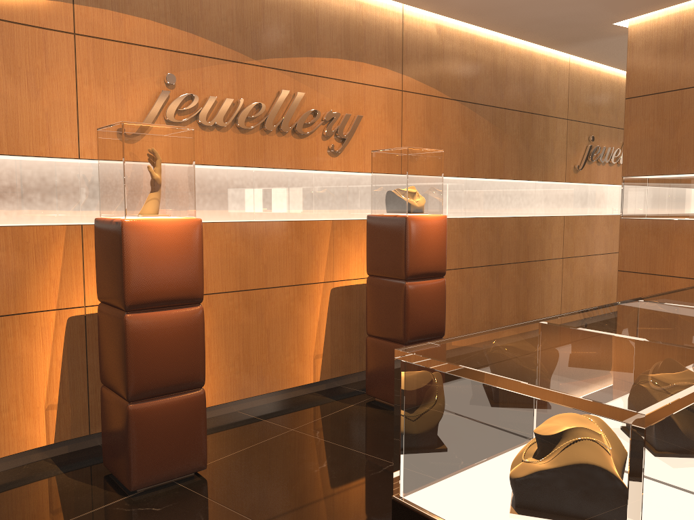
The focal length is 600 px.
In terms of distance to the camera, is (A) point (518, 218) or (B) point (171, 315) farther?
(A) point (518, 218)

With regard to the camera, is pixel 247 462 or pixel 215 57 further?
pixel 215 57

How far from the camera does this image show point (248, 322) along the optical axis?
14.9 feet

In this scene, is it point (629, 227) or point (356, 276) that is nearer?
point (356, 276)

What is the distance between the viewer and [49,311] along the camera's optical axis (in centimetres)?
363

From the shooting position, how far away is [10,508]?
312 cm

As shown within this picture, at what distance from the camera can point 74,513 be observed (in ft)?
10.1

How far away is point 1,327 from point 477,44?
4889 millimetres

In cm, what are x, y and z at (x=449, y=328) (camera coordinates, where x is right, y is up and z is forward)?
(103, -69, 605)

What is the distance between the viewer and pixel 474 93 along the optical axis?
19.8 feet

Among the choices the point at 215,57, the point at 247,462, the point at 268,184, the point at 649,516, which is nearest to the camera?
the point at 649,516

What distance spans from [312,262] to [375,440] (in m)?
1.54

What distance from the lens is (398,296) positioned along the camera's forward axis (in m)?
4.52

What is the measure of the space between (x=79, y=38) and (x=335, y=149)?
6.74ft

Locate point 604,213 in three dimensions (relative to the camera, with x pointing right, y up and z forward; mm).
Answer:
(3385, 611, 7910)

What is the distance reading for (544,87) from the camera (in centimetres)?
682

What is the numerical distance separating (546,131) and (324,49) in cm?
324

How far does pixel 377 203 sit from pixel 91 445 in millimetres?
2635

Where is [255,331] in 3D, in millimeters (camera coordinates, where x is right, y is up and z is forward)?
(-696, -546, 4591)

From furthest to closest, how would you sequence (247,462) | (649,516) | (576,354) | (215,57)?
(215,57)
(247,462)
(576,354)
(649,516)

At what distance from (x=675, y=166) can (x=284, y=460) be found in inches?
168

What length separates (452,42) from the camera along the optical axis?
578 centimetres

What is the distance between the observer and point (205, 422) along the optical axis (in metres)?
3.47
